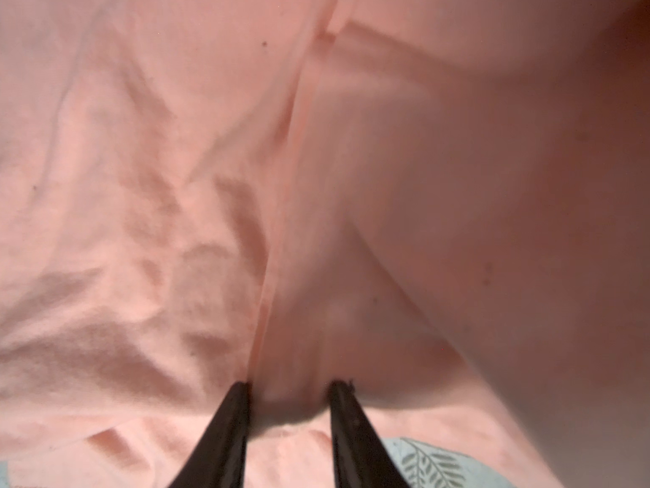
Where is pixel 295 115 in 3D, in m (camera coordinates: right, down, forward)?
(-0.009, -0.037, 0.085)

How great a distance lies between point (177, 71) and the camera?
84 millimetres

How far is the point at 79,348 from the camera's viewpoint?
102 millimetres

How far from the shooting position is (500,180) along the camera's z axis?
92 millimetres

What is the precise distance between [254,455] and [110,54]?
0.508 ft

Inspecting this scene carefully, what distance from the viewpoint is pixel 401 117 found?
86 millimetres

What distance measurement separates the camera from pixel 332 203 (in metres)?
0.09

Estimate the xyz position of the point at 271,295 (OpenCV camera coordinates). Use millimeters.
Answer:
(-20, 17, 99)

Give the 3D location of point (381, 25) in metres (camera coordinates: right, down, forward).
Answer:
(0.015, -0.057, 0.080)

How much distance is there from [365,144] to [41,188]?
11.7 centimetres

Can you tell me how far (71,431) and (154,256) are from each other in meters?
0.08

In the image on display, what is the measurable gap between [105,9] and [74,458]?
0.18 m

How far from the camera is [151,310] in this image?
0.10 meters

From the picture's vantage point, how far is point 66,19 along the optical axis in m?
0.08

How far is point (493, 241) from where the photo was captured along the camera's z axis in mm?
96

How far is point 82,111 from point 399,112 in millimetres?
104

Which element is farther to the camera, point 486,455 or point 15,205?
point 486,455

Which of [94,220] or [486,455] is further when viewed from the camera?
[486,455]

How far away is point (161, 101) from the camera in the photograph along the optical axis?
8.6 centimetres

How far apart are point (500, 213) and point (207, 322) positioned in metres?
0.11
